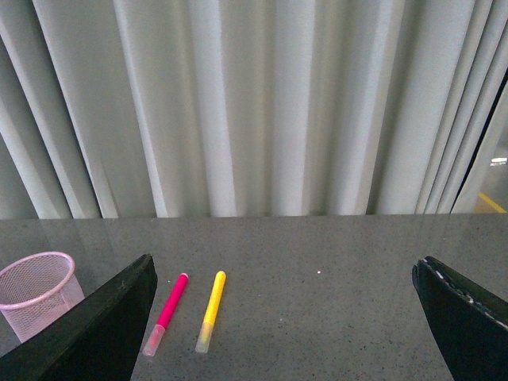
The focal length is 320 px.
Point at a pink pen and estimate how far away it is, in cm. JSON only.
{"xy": [151, 347], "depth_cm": 38.9}
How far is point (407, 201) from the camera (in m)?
0.647
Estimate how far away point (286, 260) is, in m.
0.538
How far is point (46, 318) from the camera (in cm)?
36.0
